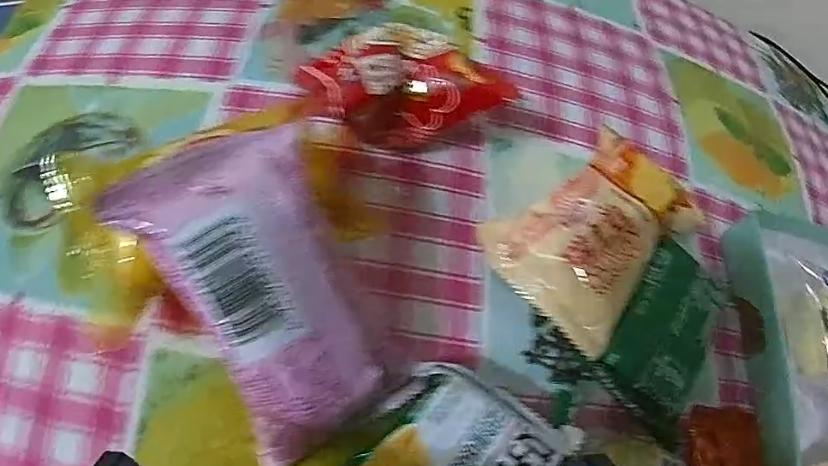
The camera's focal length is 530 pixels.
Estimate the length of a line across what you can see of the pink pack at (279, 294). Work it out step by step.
Actual span ≈ 9.3 cm
Opposite edges: (185, 148), (356, 413)
Apparent span = √((356 − 185)² + (413 − 148)²) = 315 px
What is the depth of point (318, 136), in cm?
22.8
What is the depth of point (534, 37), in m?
0.27
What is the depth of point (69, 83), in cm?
22.9
